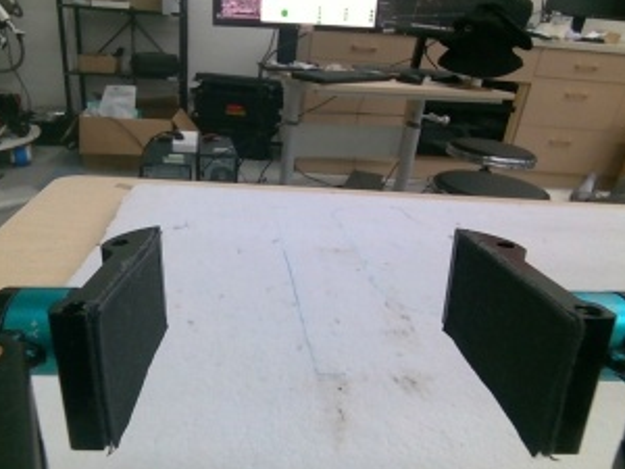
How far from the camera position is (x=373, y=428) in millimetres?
192

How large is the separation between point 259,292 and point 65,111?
310.4 cm

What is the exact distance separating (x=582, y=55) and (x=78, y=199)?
3.114 m

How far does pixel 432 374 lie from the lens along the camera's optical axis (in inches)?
9.02

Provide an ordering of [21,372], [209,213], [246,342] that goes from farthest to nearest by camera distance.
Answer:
[209,213] > [246,342] > [21,372]

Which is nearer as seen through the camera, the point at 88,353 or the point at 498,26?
the point at 88,353

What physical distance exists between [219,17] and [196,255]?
152.5 cm

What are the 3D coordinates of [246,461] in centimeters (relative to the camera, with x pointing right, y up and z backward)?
(-2.5, -8.6, -16.8)

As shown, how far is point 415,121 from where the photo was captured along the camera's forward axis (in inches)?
82.18

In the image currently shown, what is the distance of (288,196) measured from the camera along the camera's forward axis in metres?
0.439

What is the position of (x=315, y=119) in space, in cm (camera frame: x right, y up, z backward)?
(1.0, 67.8, -270.2)

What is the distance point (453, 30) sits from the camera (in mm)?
1703

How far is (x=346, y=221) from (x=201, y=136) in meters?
1.532

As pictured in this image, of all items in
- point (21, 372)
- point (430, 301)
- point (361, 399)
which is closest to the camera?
point (21, 372)

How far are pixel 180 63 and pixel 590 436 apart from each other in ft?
9.938

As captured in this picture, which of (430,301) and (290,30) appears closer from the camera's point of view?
(430,301)

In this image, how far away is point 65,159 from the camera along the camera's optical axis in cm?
250.9

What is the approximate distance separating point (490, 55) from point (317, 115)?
3.938 ft

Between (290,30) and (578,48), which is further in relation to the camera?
(578,48)

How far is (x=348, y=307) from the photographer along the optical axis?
0.275m

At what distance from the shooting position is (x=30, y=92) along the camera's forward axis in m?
2.785

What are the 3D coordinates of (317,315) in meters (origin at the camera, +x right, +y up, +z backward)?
(0.002, -0.047, -0.262)

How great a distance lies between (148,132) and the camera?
7.742ft
